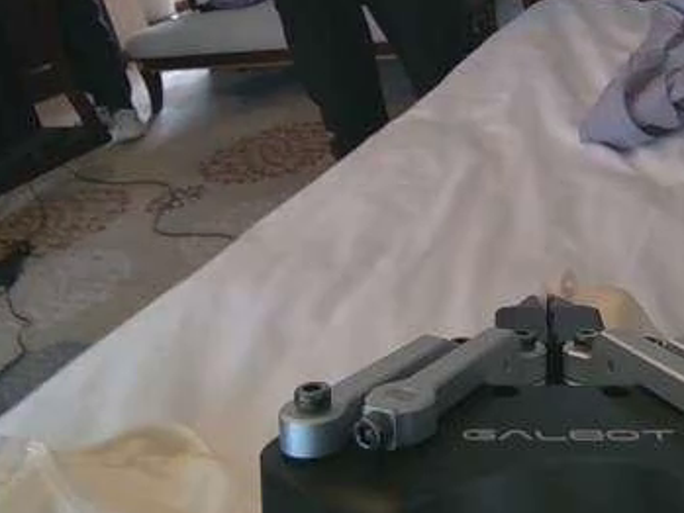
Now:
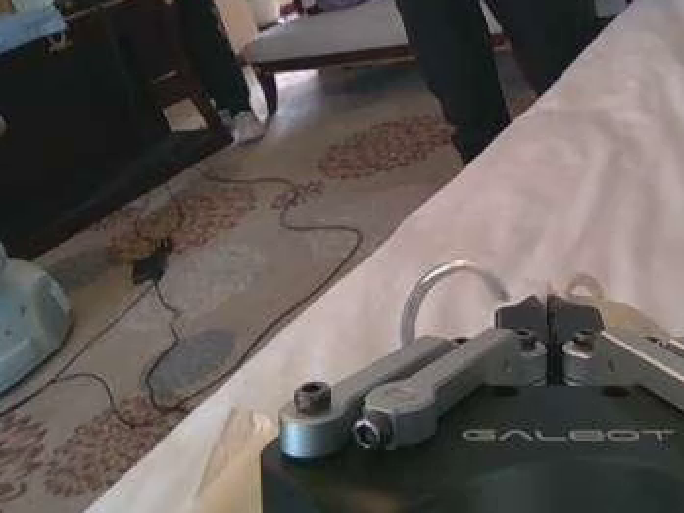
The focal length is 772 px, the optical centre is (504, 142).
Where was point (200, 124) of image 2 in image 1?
[75, 121]
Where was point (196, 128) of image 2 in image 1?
[70, 125]
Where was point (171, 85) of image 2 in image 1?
[44, 78]
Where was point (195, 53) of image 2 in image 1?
[71, 45]
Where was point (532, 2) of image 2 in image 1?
[414, 9]
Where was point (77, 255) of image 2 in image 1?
out of view
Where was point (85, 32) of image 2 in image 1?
out of view
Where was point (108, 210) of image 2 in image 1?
out of view
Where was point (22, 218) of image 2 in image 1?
out of view
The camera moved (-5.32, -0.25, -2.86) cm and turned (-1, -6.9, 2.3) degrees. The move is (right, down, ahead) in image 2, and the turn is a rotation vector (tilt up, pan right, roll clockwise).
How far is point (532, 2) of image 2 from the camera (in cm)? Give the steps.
In image 1: (414, 9)
Lens distortion: small
Corrected for the turn = (414, 9) rotated by (1, 6.9, -2.3) degrees = (502, -2)
Shift in x = 502 − 532 = -30 px
Pixels from centre = 502 − 504 = -2 px
Depth = (focal length × move right − pixels from centre × move ahead) ÷ shift = (772 × (-5.32) − (-2) × (-2.86)) ÷ (-30) = (-4107.04 − 5.72) ÷ (-30) = -4112.76 ÷ (-30) = 137.1 cm
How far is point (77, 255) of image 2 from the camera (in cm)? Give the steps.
In image 1: out of view, so can't triangulate
Depth ≈ 275.2 cm
